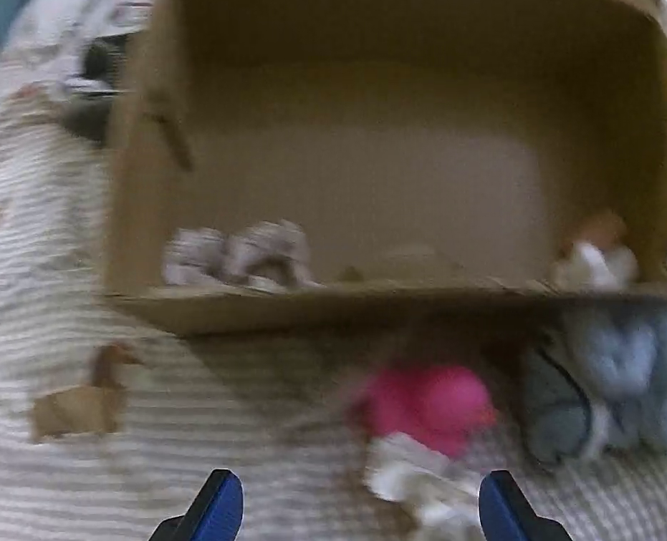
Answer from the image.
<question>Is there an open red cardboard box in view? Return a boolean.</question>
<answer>False</answer>
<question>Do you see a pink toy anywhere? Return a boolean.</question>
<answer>True</answer>
